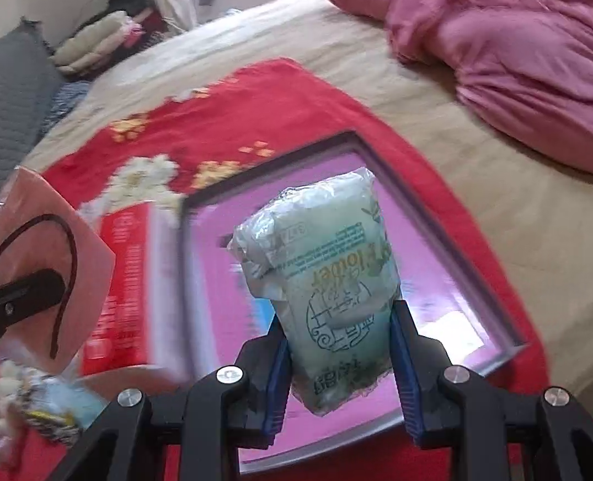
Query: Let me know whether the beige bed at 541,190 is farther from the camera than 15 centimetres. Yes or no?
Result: yes
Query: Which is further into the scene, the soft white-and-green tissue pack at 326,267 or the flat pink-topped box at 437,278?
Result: the flat pink-topped box
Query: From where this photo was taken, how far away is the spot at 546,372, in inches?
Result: 7.4 inches
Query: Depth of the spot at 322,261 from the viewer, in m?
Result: 0.102 metres
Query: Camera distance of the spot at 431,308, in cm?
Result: 24.4 centimetres
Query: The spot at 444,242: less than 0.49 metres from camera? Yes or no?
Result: yes
